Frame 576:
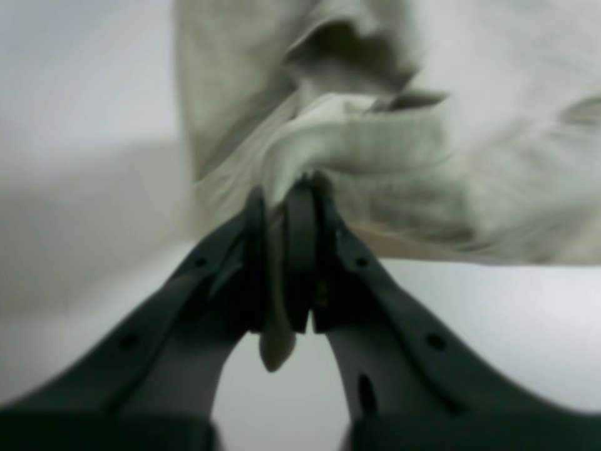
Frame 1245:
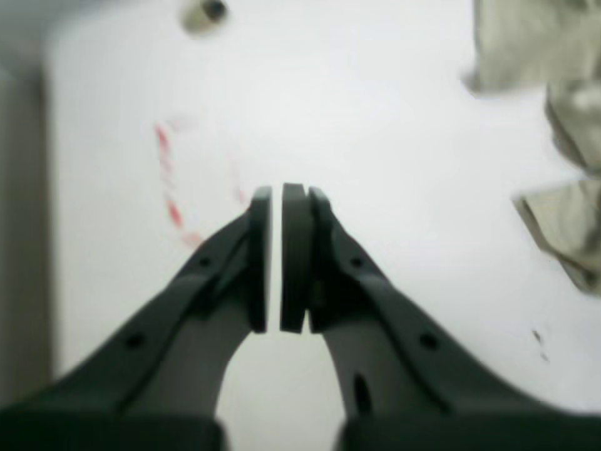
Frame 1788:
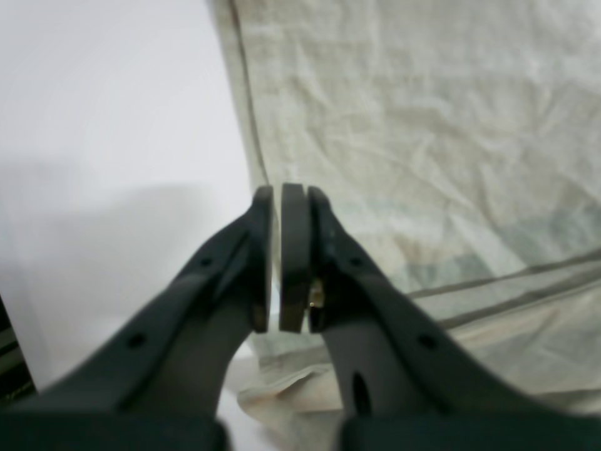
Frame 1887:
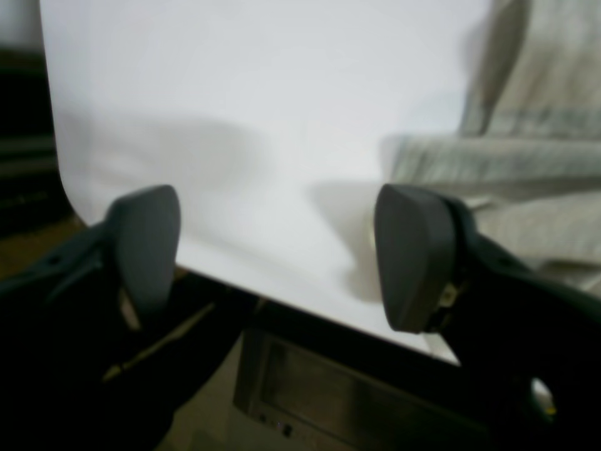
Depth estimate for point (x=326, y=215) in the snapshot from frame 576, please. 4.0 inches
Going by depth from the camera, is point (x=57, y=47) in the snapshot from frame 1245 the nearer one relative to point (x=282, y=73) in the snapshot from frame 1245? no
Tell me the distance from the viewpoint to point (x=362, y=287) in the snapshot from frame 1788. 3.0 inches
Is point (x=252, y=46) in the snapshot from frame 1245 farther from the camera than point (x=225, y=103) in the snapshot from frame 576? yes
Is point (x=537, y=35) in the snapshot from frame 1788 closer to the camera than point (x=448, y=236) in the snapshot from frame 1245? yes
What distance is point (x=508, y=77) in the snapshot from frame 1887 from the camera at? 5.3 inches
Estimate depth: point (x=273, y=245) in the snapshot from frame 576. 3.9 inches
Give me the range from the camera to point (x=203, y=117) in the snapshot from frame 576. 8.0 inches
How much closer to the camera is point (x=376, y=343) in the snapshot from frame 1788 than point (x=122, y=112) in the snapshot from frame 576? 5.5 inches
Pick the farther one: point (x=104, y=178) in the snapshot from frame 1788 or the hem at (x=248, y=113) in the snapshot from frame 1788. point (x=104, y=178) in the snapshot from frame 1788
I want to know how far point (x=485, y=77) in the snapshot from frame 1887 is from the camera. 5.5 inches
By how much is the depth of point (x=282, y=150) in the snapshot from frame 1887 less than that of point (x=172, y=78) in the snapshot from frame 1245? 9.8 inches
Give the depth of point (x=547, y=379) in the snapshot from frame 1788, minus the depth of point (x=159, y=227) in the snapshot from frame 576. -1.8 inches
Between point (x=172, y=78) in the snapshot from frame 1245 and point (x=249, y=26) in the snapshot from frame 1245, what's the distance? 4.7 inches
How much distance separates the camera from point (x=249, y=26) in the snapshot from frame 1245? 16.8 inches
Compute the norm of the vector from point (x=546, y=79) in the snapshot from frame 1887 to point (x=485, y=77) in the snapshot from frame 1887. 0.8 inches
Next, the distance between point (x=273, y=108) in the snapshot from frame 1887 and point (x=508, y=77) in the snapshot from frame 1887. 4.1 inches
